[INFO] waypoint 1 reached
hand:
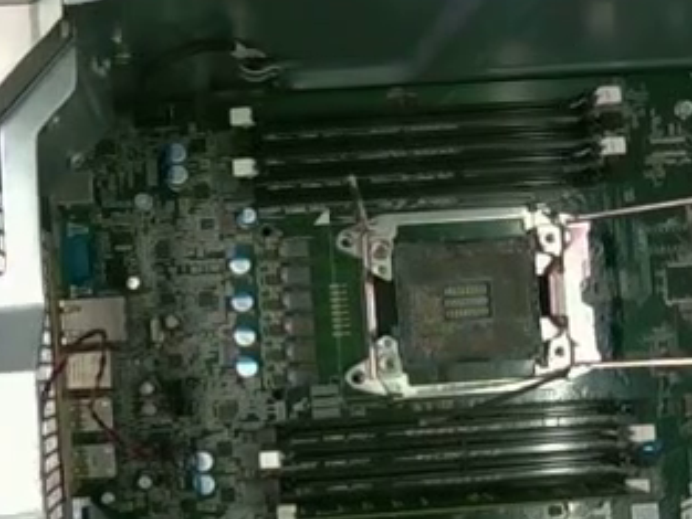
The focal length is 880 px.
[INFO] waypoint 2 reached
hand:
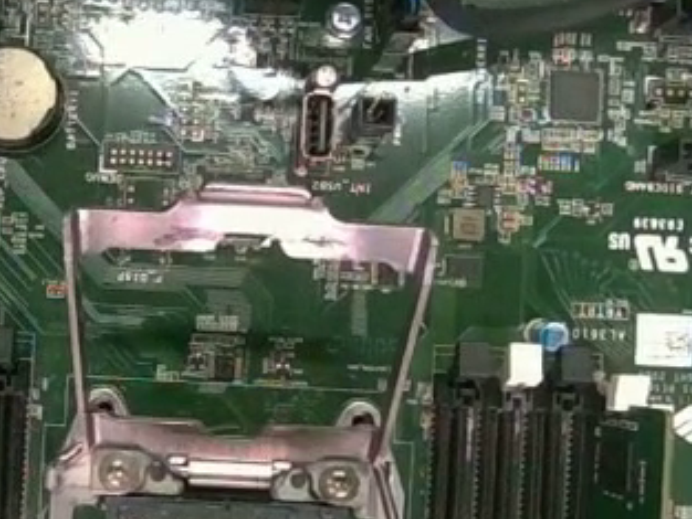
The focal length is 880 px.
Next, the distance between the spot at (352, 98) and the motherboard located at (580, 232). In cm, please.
5.9

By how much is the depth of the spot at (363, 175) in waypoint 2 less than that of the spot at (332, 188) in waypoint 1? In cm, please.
16.9

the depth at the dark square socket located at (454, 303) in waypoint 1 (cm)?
36.8

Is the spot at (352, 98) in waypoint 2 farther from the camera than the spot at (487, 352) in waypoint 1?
No.

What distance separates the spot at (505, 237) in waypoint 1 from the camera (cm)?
37.3

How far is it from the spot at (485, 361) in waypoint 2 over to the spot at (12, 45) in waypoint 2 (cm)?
12.1

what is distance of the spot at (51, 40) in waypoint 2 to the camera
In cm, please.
19.0

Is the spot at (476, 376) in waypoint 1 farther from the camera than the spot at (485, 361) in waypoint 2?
Yes.

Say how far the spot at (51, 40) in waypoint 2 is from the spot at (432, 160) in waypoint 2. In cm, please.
8.8

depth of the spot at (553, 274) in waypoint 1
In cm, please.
37.2

